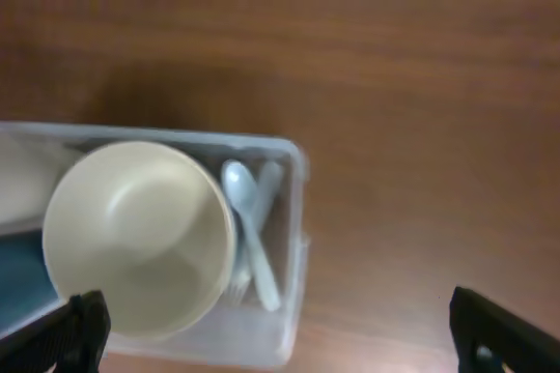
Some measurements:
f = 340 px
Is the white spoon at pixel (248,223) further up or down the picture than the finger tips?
up
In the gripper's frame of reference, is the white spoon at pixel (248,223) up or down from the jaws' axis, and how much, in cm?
11.7 centimetres down
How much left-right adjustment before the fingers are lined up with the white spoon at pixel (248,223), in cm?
2.6 centimetres left
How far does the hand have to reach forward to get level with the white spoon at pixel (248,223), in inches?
9.5 inches
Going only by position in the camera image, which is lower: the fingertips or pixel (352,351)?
pixel (352,351)
